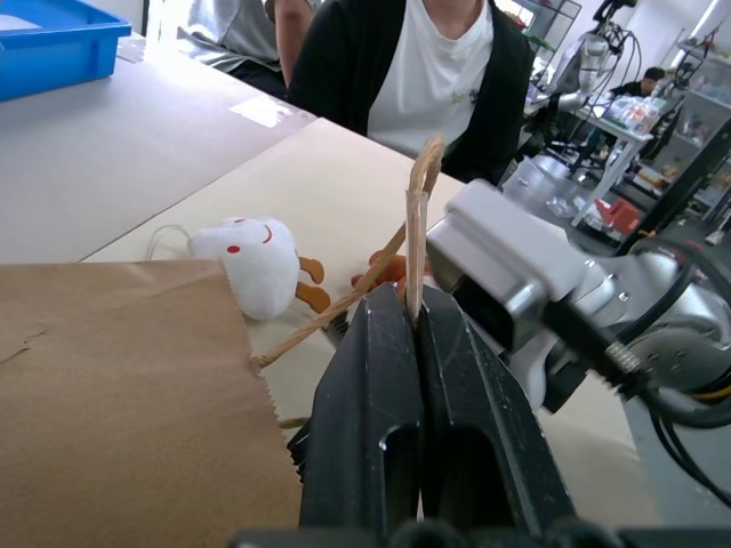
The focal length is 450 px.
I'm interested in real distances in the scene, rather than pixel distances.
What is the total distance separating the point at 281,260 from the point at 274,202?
16.2 centimetres

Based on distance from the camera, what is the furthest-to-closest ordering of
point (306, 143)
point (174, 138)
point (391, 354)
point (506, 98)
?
point (506, 98)
point (306, 143)
point (174, 138)
point (391, 354)

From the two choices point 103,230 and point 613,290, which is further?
point 103,230

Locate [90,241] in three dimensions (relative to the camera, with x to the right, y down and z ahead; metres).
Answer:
(-0.187, -0.023, 0.305)

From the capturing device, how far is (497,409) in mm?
62

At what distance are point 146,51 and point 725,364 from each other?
2.418ft

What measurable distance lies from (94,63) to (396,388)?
561 mm

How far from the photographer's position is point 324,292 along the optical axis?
314 mm

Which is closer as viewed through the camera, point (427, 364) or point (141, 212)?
point (427, 364)

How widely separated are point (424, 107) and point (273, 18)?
0.53m

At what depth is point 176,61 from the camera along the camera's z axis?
65.1 centimetres

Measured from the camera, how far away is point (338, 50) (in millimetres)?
836

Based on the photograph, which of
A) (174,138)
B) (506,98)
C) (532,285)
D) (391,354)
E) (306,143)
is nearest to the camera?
(391,354)

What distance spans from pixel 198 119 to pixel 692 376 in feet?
1.71

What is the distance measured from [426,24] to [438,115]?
6.69 inches

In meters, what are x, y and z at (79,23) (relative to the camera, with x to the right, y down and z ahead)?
(-0.317, -0.281, 0.493)

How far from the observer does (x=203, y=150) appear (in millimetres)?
465

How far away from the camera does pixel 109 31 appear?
0.47 m

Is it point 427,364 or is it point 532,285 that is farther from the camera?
point 532,285

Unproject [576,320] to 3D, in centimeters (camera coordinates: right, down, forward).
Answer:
(7.7, 1.6, 16.3)

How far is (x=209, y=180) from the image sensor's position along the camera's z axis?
16.64 inches

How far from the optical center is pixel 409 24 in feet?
2.74

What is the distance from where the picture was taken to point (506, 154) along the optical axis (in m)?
1.00
